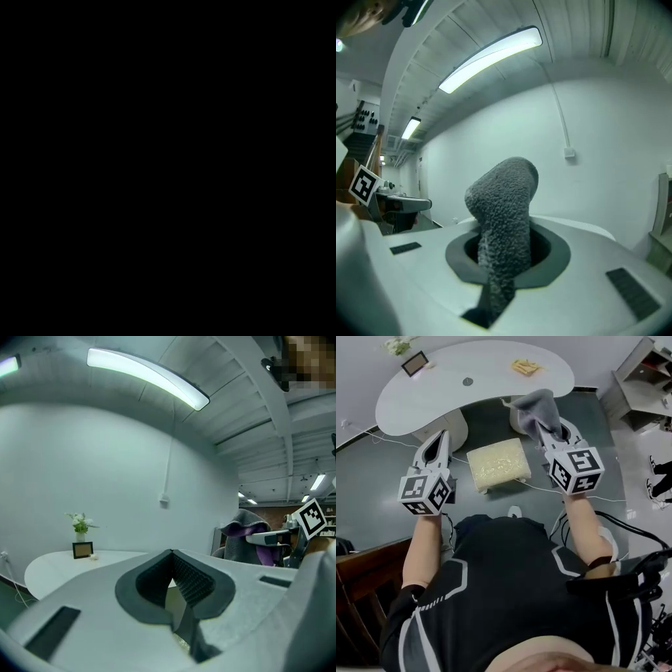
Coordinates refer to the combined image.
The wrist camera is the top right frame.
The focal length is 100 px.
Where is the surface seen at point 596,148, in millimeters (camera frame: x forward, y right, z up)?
(660, 805, 170)

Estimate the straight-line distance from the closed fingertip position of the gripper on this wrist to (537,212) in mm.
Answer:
957

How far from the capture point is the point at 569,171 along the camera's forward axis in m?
0.781

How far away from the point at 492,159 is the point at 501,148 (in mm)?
185

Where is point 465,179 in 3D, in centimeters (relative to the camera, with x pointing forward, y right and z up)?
(143.9, -56.7, -17.2)

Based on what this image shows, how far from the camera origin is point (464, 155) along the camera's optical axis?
147.8cm

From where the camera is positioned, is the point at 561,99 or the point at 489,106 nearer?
the point at 561,99

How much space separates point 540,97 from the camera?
91.4 cm

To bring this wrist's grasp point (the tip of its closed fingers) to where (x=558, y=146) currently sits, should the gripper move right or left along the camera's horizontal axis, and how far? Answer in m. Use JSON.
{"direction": "right", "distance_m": 0.509}

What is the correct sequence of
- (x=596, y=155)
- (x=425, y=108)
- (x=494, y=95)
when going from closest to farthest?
1. (x=596, y=155)
2. (x=494, y=95)
3. (x=425, y=108)

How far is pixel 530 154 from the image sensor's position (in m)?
0.968

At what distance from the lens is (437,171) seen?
1.956 m

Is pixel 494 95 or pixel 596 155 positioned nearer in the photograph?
pixel 596 155

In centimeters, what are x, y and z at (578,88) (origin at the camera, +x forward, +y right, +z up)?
(70.3, 76.8, 83.9)

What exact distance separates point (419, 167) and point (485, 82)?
3142mm

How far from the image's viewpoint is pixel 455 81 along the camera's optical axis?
828 millimetres

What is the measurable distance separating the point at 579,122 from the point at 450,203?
2.201 m

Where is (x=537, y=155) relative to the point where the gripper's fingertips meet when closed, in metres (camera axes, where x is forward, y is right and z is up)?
(0.824, 0.331, 0.171)

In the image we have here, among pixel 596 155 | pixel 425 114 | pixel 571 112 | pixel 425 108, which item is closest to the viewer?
pixel 596 155

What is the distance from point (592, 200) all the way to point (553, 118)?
0.855m

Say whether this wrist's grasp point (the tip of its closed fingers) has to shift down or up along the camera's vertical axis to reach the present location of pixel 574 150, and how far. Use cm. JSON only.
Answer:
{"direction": "up", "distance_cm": 20.9}

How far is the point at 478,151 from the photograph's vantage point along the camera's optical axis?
1.327 m

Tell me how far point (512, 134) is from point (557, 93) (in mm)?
678

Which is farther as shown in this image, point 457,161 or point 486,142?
point 457,161

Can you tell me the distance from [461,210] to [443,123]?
1.831 m

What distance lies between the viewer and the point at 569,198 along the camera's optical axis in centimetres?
77.0

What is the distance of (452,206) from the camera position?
164.4cm
